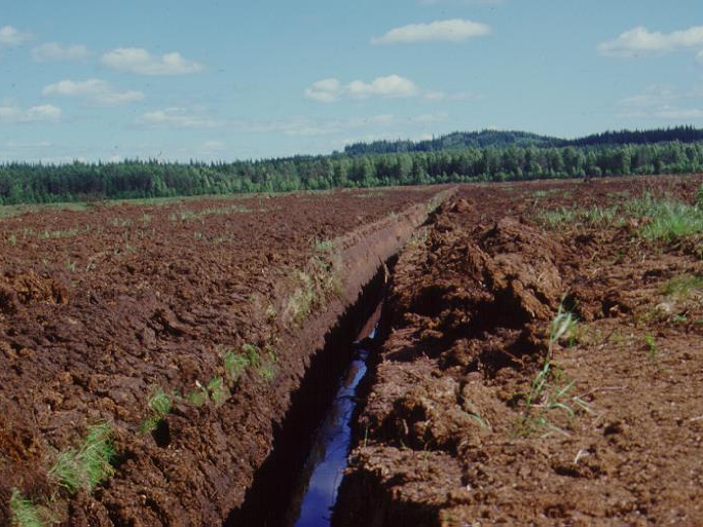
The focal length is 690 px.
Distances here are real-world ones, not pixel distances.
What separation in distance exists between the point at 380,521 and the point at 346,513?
115cm

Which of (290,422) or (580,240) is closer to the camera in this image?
(290,422)

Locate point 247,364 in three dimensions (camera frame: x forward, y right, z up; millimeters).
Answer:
(7769, -1174, -1133)

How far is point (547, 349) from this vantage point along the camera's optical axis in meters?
5.90

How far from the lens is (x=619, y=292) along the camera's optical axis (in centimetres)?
728

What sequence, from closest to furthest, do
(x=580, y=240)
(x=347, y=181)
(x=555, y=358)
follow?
(x=555, y=358) < (x=580, y=240) < (x=347, y=181)

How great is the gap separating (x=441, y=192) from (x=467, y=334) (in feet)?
118

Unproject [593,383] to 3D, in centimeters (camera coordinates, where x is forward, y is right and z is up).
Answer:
(524, 183, -91)

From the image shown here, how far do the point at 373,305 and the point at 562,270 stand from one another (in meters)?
7.14

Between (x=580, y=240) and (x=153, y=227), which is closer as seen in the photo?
(x=580, y=240)

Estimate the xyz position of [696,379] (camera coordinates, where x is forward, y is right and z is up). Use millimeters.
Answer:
(4964, 2461, -829)

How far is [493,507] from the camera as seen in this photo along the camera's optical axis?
11.4 ft

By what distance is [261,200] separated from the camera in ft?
129

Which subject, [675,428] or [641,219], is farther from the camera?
[641,219]

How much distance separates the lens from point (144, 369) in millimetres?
6422

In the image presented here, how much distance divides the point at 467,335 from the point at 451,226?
33.8 ft

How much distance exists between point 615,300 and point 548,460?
3.52 metres

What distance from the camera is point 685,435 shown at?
13.2 ft

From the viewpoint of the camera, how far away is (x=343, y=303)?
1301 centimetres

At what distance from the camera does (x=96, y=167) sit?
261 feet

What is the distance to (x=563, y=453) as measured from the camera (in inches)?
160

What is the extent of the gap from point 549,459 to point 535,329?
2311 millimetres

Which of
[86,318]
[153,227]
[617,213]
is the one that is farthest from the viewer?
[153,227]
